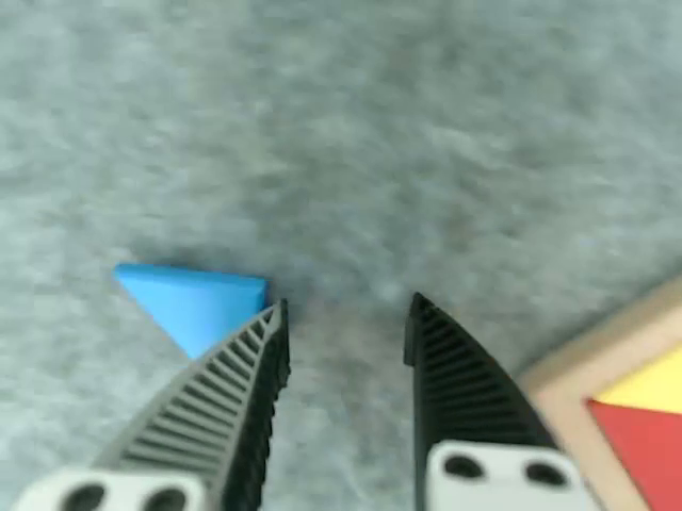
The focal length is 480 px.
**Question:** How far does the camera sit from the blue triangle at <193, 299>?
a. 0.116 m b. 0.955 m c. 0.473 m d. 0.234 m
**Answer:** a

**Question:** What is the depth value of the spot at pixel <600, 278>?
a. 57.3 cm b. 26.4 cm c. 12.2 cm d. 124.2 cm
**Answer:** c

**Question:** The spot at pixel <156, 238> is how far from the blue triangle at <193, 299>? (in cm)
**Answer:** 1.7 cm

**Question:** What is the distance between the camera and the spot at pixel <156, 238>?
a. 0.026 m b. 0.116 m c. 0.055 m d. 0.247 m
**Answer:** b

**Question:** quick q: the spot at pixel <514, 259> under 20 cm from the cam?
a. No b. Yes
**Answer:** b

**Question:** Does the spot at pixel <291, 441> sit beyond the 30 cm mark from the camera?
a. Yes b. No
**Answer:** b

